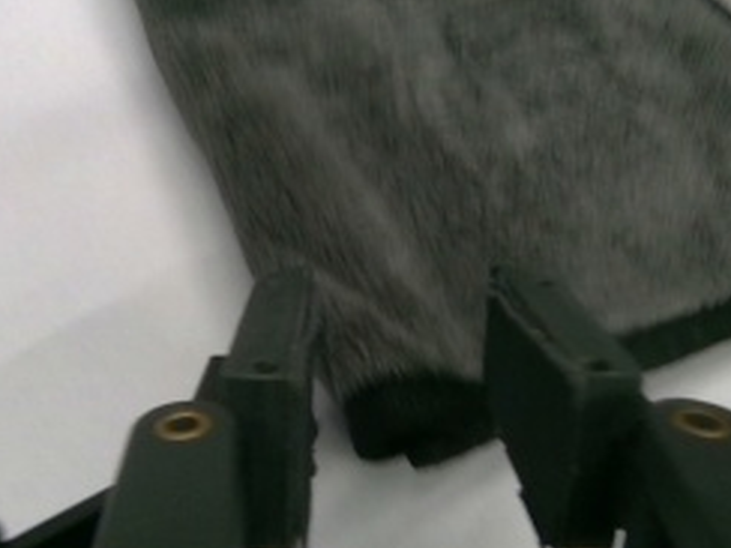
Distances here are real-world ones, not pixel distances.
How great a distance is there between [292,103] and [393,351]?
7.0 cm

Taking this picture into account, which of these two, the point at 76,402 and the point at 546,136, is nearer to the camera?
the point at 76,402

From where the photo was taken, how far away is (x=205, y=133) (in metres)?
0.14

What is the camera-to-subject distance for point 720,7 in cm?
20.2

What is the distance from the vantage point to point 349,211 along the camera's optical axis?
0.434 feet

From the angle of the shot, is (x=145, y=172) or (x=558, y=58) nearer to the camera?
(x=145, y=172)

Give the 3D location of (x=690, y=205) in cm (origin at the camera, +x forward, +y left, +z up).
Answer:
(16.0, -7.8, 1.7)

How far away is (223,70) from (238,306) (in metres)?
0.06

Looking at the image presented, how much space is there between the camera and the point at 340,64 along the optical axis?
0.16 metres

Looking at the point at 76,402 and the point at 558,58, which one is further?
the point at 558,58

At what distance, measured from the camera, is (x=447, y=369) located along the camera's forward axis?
0.366 ft

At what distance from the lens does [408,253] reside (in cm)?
13.0

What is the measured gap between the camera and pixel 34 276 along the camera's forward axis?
0.13 metres

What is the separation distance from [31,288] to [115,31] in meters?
0.07

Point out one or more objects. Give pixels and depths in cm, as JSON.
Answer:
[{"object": "towel", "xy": [507, 118], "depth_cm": 16.5}]

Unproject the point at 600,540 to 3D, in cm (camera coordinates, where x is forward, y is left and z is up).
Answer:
(7.2, -2.6, -2.9)

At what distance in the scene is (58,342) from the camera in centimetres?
12.2

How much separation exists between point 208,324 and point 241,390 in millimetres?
66
